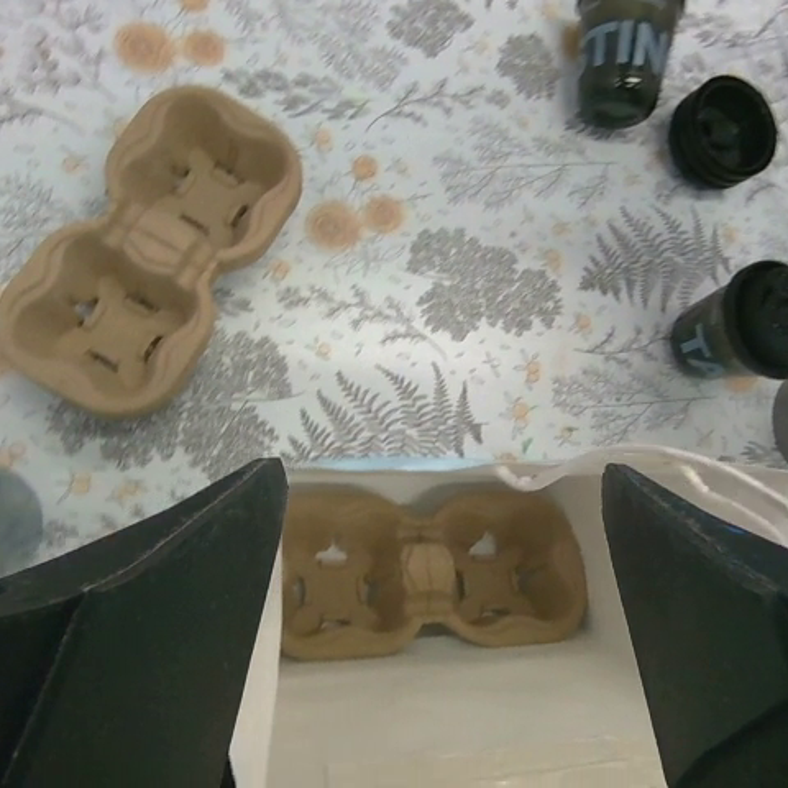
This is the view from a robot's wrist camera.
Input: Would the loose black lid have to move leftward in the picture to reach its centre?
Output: yes
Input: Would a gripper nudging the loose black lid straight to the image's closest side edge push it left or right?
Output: right
